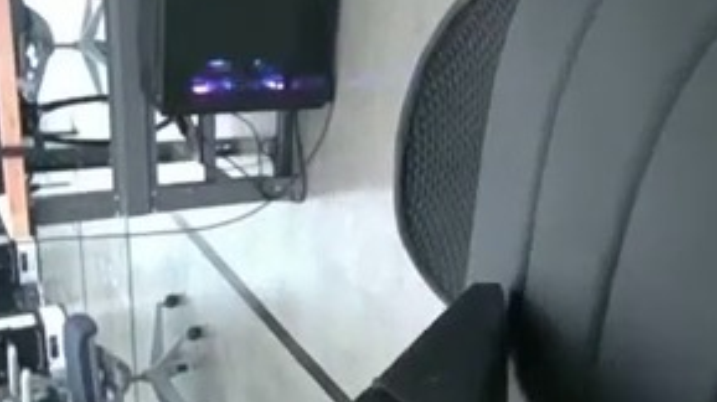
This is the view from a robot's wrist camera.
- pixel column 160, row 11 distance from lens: 210 cm
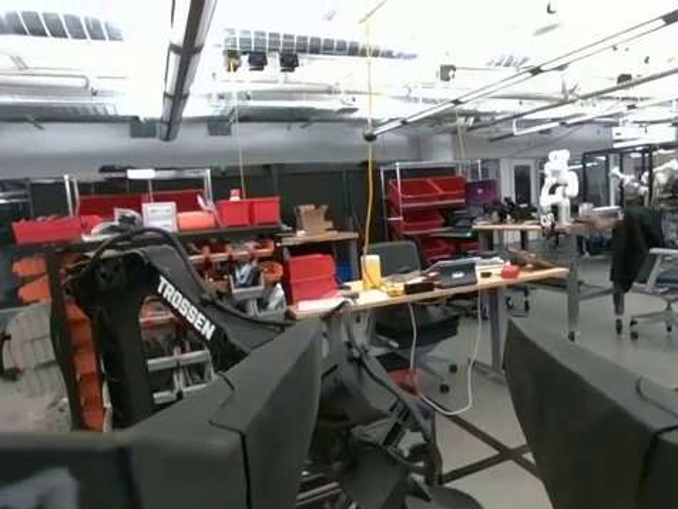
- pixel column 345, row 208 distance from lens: 547 cm
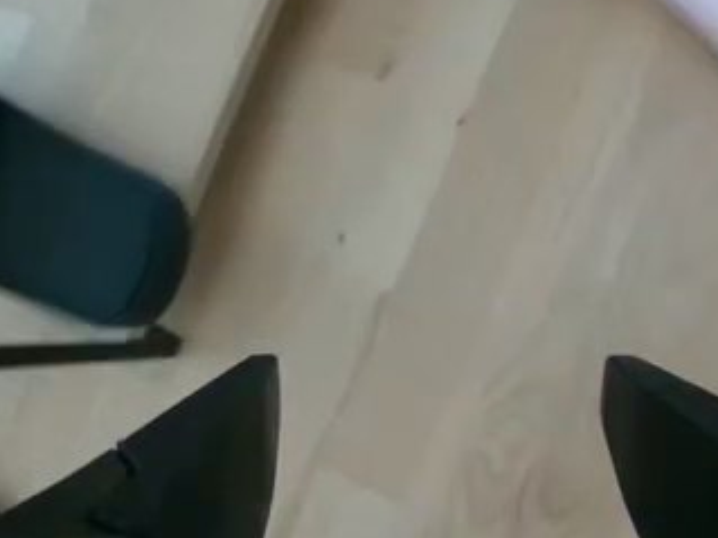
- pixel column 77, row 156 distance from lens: 35 cm
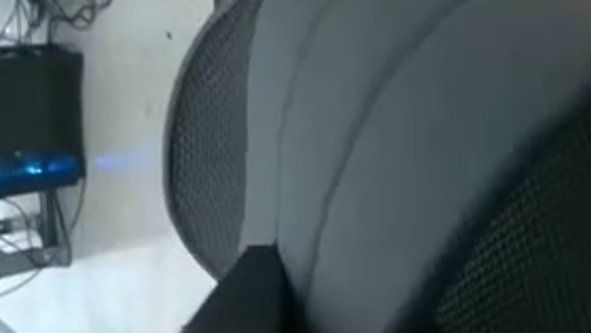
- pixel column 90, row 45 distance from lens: 213 cm
